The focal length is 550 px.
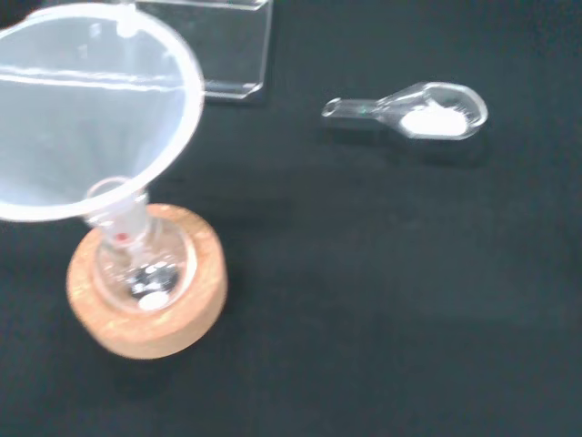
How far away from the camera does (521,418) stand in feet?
0.954

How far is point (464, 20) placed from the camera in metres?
0.441

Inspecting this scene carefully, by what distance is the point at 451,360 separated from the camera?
30.5 cm

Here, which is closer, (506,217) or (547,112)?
(506,217)

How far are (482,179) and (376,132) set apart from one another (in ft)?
0.253

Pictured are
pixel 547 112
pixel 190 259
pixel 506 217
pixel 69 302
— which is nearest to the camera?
pixel 190 259

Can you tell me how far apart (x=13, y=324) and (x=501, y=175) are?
0.310 m

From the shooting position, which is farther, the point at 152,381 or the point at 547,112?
the point at 547,112

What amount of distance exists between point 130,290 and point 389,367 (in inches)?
5.61

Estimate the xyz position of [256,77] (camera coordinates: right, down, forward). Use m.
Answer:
(-0.027, -0.103, 0.404)

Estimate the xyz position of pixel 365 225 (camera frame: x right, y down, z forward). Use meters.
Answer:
(0.045, 0.004, 0.346)

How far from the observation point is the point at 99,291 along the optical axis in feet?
0.904

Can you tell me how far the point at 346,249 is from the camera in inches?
13.29

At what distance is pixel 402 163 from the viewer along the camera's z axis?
1.217ft

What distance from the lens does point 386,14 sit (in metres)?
0.442

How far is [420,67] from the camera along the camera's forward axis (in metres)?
0.414

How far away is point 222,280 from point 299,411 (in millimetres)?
79

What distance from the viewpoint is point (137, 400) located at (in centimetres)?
29.0

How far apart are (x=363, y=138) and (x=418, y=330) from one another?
0.451ft

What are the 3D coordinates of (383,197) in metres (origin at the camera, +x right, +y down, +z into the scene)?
(0.058, -0.014, 0.357)

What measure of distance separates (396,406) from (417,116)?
192 millimetres

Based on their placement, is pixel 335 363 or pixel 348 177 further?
pixel 348 177

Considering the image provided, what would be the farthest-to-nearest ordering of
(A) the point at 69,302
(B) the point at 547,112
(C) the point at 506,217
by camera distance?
(B) the point at 547,112, (C) the point at 506,217, (A) the point at 69,302
